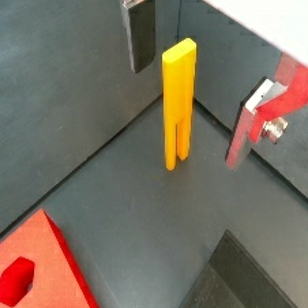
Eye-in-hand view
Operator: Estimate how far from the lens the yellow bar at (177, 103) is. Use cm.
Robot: 24.9
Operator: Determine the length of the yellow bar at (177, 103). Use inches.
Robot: 5.9
